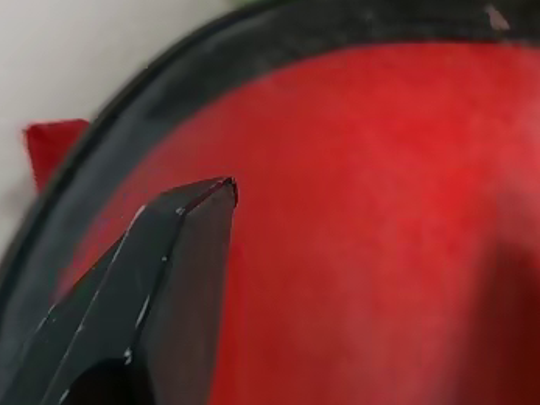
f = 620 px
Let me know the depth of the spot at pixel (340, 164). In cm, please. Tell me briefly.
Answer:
Roughly 12.6 cm from the viewpoint.
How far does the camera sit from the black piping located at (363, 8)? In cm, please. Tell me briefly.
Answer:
It's 14.4 cm away.
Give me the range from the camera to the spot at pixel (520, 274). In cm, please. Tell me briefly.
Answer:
I'd say 11.3 cm.
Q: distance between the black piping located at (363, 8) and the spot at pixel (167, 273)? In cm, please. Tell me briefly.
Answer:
Approximately 9.7 cm.
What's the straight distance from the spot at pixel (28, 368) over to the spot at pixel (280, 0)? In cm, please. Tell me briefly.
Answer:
Somewhere around 10.6 cm.
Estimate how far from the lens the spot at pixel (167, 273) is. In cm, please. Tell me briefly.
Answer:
Somewhere near 7.1 cm.
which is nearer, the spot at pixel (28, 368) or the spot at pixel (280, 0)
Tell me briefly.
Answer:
the spot at pixel (28, 368)
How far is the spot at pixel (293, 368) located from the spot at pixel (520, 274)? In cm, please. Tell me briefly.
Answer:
About 4.5 cm.
